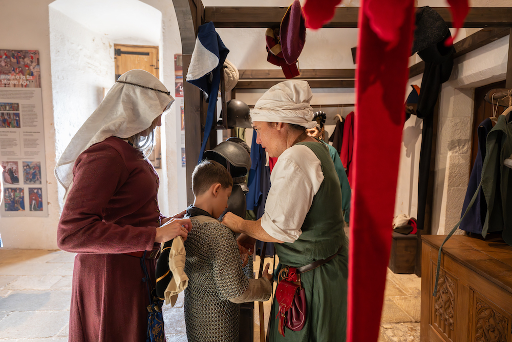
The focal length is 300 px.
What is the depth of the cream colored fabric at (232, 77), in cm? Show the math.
Edges: (226, 58), (229, 91)
True size ≈ 24.2 cm
Size in pixels = sqrt((229 - 226)^2 + (91 - 58)^2) = 33 px
Distance = focal length * true size / size in pixels = 300 * 24.2 / 33 = 220.0 cm
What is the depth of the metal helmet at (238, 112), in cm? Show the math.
Edges: (239, 100), (239, 127)
True size ≈ 21.8 cm
Size in pixels = 127 - 100 = 27 px
Distance = focal length * true size / size in pixels = 300 * 21.8 / 27 = 242.2 cm
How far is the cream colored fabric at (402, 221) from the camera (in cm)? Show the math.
Edges: (392, 223), (409, 217)
True size ≈ 22.8 cm
Size in pixels = sqrt((409 - 392)^2 + (223 - 217)^2) = 18 px
Distance = focal length * true size / size in pixels = 300 * 22.8 / 18 = 380.0 cm
